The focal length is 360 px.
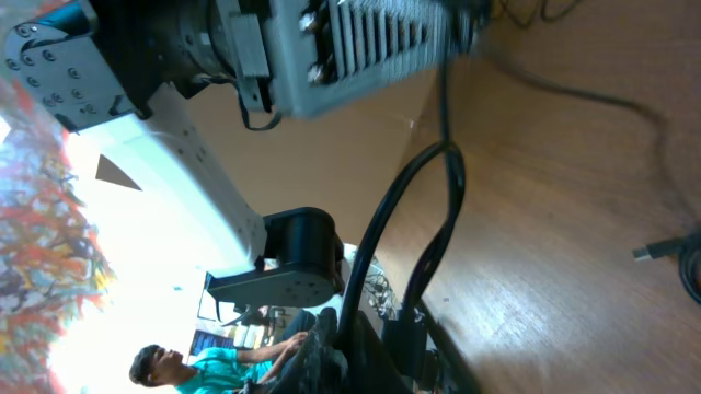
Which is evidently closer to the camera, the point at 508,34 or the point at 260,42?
the point at 260,42

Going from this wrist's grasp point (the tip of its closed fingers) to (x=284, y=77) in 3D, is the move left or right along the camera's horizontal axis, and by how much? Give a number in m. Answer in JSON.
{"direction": "left", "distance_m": 0.028}

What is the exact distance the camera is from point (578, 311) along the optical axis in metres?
0.407

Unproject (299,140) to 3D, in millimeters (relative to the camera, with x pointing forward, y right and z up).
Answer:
(972, -130, 153)

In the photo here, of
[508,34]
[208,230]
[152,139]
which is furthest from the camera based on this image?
[508,34]

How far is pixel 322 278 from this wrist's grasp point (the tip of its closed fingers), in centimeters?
24.0

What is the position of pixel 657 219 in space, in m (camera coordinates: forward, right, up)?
(0.355, 0.313, -0.023)

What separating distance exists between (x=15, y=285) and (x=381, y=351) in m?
2.990

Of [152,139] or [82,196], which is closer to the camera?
[152,139]

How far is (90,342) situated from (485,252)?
275.2cm

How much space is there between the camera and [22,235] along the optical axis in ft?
6.992

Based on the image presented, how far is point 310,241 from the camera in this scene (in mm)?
358

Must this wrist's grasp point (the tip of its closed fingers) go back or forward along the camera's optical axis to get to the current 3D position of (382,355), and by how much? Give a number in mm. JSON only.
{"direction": "back", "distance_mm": 27}

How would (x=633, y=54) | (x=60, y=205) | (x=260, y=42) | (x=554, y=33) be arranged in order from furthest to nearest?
1. (x=60, y=205)
2. (x=554, y=33)
3. (x=633, y=54)
4. (x=260, y=42)

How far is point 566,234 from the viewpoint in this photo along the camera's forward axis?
1.475 feet

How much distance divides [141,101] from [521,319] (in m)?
0.501

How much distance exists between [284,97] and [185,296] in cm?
259.0

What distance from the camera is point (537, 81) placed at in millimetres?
578

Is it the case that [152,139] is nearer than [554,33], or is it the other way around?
[152,139]

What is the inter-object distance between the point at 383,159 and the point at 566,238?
24.75 inches

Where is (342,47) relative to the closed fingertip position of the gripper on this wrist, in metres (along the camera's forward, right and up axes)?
(0.054, -0.002, 0.097)

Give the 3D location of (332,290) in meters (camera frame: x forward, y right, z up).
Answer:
(0.341, -0.014, -0.090)

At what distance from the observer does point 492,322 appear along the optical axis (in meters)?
0.529

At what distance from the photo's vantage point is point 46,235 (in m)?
2.161

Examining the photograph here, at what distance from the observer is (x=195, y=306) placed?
2436mm

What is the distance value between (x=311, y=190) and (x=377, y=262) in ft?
0.906

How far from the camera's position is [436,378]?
1.860ft
